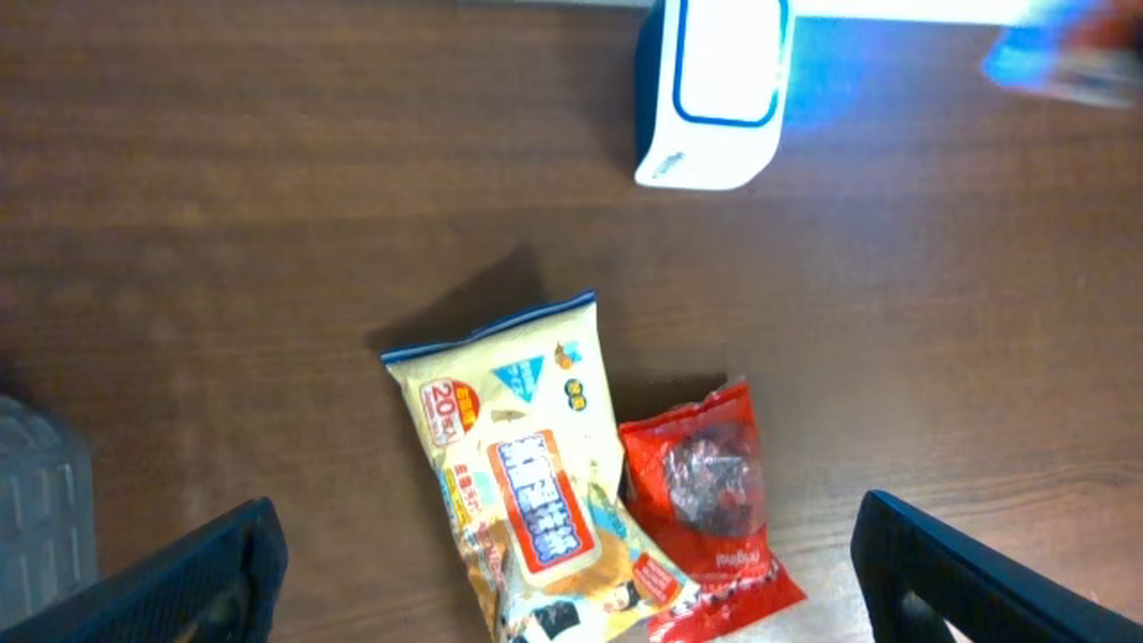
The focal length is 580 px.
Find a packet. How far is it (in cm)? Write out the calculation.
Pixel: (574, 577)
Edges: (448, 514), (622, 452)
Apparent size = sqrt((622 - 448)**2 + (514 - 452)**2) = 185 px
Physical size ~ 11.2 cm
Distance from the camera = focal length * physical size / apparent size = 580 * 11.2 / 185 = 35.1 cm
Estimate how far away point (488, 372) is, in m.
0.356
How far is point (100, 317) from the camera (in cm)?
33.9
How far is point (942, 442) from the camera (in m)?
0.475
